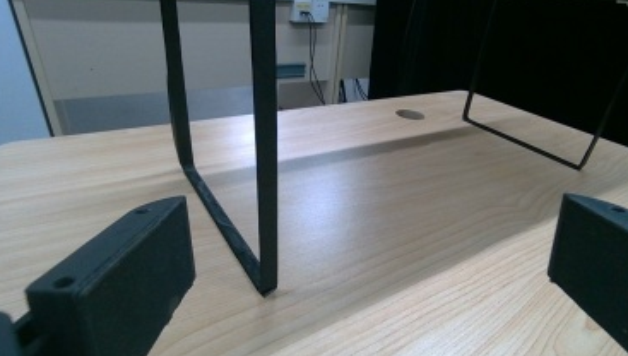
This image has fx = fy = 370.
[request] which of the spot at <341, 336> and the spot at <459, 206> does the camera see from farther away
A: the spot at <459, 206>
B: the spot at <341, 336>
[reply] A: the spot at <459, 206>
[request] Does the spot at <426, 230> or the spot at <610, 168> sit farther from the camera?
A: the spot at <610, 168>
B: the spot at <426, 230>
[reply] A: the spot at <610, 168>
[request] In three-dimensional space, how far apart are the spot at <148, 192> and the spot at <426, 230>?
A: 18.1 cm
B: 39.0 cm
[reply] A: 18.1 cm
